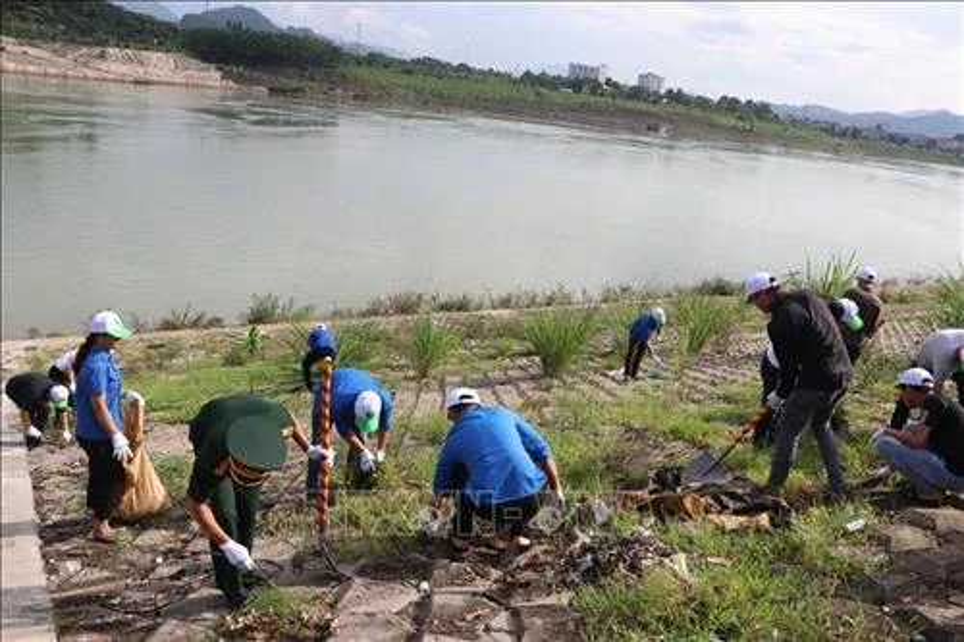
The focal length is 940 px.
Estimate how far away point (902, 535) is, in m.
5.188
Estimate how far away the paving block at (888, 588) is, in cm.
465.2
